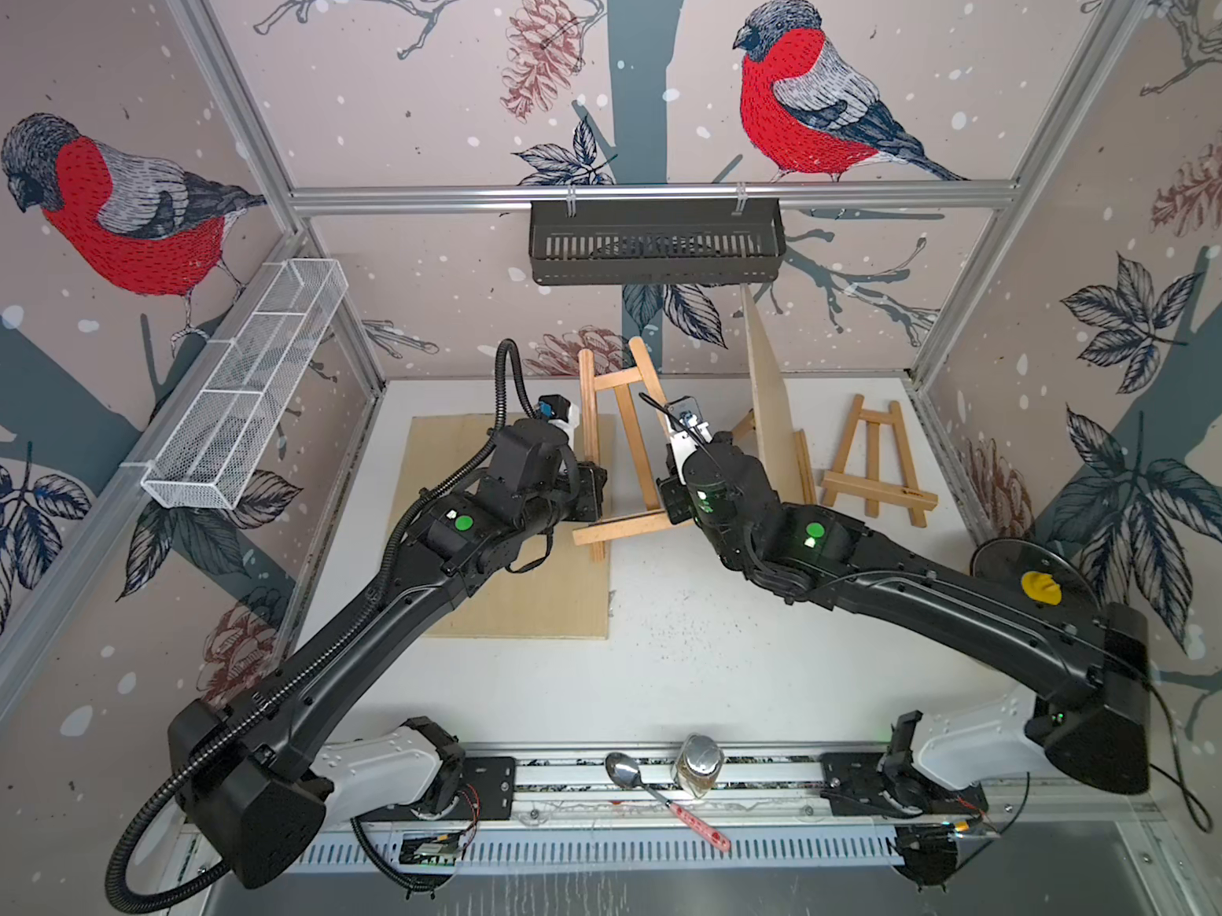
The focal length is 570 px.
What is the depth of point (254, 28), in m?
0.778
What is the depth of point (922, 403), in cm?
123.1
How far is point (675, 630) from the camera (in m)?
0.883
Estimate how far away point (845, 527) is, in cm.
51.4
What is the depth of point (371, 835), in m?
0.718
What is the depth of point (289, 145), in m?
0.899
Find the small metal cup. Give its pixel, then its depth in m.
(699, 763), 0.670 m
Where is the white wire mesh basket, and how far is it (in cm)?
(203, 465), 70.6 cm
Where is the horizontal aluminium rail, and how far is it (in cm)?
(741, 200), 91.7 cm
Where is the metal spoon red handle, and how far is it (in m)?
(623, 771), 0.757 m
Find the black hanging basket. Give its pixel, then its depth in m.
(581, 242), 1.078 m
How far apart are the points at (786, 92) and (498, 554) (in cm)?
79.1
